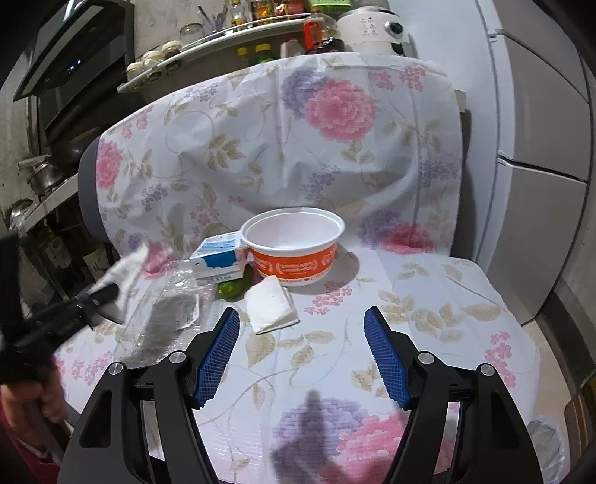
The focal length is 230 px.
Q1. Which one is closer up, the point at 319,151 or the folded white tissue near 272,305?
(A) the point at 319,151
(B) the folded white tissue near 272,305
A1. (B)

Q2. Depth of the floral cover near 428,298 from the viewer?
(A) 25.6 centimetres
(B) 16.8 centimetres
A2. (A)

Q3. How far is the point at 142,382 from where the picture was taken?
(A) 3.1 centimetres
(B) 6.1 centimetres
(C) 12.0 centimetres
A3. (B)

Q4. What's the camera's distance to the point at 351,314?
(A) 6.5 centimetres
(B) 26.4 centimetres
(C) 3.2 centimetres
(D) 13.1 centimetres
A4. (B)

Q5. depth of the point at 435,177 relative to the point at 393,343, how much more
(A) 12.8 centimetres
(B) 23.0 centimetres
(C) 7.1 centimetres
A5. (B)

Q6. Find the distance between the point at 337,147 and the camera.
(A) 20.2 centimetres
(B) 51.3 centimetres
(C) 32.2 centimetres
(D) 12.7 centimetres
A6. (C)

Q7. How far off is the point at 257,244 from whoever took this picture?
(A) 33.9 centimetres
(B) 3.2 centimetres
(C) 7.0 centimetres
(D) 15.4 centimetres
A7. (A)

